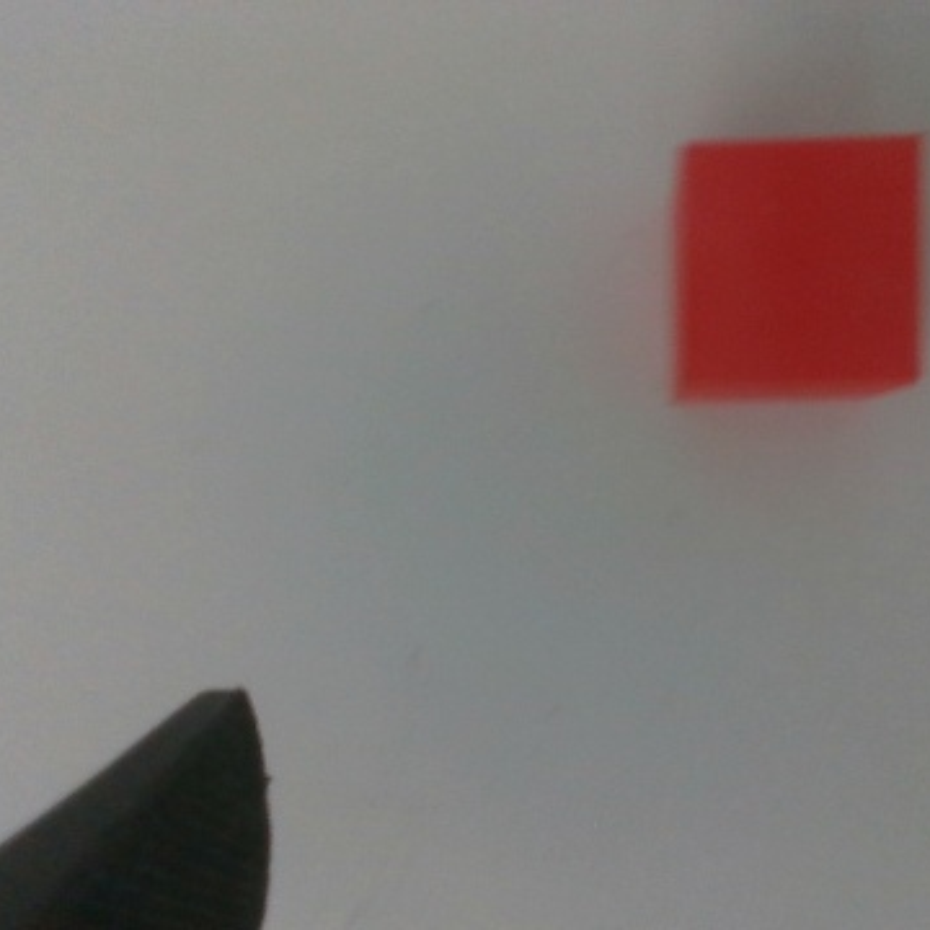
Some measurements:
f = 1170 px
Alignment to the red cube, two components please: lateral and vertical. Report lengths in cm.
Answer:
3.6 centimetres to the right; 3.1 centimetres up.
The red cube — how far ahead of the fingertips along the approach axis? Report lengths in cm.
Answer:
Roughly 13.1 centimetres.
